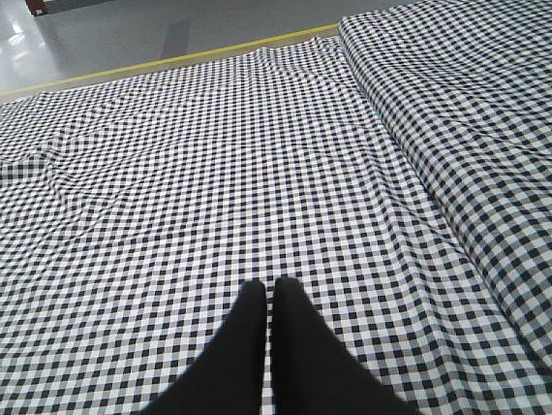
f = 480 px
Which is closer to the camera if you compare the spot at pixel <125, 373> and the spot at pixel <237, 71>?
The spot at pixel <125, 373>, by the look of it.

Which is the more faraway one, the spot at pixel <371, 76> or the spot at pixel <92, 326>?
The spot at pixel <371, 76>, it's more distant.

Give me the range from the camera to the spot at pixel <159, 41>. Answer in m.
Close to 3.348 m.

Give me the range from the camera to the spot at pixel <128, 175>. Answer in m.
It's about 1.002 m away.

